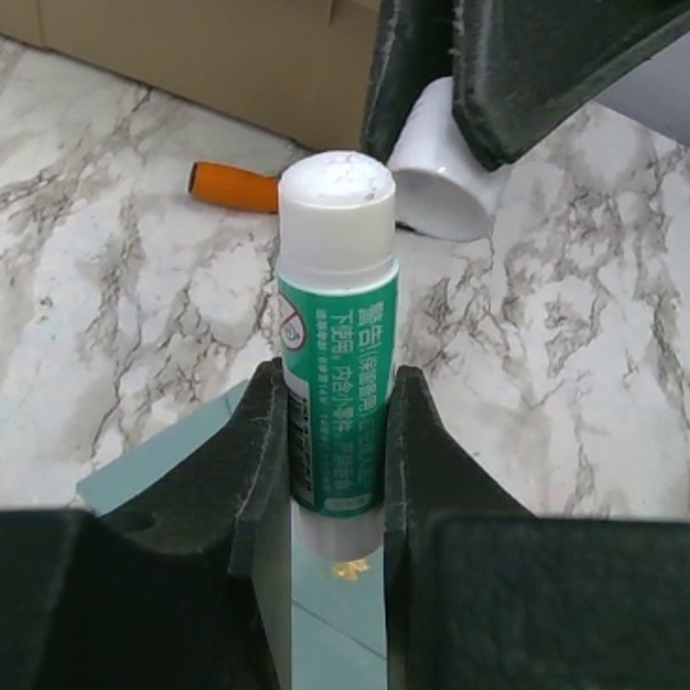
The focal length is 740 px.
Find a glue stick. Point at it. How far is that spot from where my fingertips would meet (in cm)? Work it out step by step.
Where the fingertips would meet: pixel (348, 384), depth: about 14.9 cm
Glue stick: pixel (335, 271), depth: about 10.8 cm
Ahead = object depth - fingertip depth = 10.8 - 14.9 = -4.1 cm
Right of the fingertips: about 0.0 cm
Down from the fingertips: about -2.2 cm
Straight-line distance = sqrt(ahead^2 + right^2 + down^2) = sqrt((-4.1)^2 + 0.0^2 + (-2.2)^2) = 4.7 cm
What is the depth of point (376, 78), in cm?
13.3
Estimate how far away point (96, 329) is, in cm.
43.8
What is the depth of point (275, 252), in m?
0.507
